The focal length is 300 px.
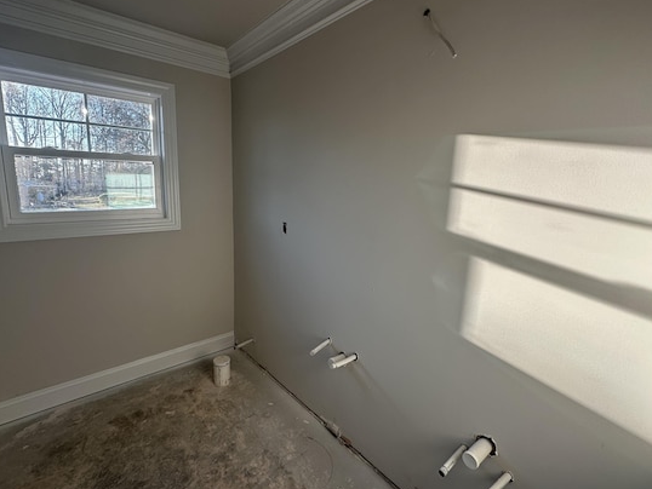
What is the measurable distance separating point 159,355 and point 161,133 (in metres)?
1.71

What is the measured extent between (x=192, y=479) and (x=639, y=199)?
7.02 ft

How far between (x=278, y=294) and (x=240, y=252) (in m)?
0.60

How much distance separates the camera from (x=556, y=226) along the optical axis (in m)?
1.01

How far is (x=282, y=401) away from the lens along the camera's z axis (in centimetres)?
215

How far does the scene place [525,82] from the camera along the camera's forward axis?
102cm

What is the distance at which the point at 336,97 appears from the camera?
1.60 meters

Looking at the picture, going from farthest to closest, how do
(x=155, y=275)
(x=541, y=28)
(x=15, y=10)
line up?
(x=155, y=275) > (x=15, y=10) > (x=541, y=28)

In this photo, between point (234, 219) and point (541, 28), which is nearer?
point (541, 28)

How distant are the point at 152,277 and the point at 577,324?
2.43m

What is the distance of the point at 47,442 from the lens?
1.67 meters

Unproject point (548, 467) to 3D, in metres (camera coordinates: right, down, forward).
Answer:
(0.75, 0.76, 1.11)

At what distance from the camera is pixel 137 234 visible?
6.90 feet

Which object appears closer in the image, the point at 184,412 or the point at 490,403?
the point at 490,403

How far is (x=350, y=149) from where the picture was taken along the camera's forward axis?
5.16 feet

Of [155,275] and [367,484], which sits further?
[155,275]

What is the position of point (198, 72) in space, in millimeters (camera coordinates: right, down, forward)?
(-976, -1312, 2182)

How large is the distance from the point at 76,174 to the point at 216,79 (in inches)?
48.1

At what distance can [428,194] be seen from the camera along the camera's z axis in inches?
51.0

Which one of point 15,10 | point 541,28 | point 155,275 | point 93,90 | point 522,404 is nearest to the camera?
point 541,28

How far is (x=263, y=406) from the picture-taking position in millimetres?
2087

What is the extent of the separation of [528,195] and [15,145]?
2598mm

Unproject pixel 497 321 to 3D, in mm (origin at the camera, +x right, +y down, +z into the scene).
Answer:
(624, 280, 1172)
